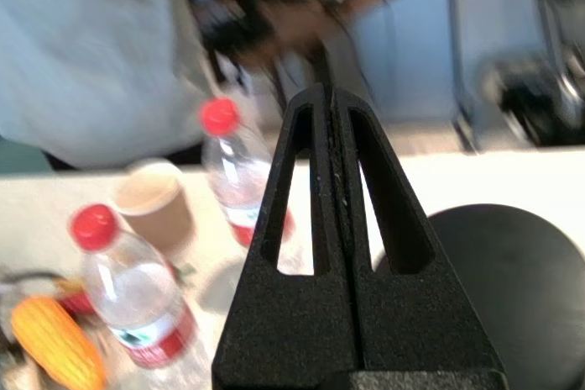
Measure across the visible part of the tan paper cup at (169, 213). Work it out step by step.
Actual size ≈ 10.5 cm
Edges: (128, 172), (193, 237)
Size in the image = √((193 - 128)² + (237 - 172)²) = 92 px
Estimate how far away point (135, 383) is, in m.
0.530
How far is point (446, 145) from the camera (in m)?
1.946
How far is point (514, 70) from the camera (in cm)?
175.5
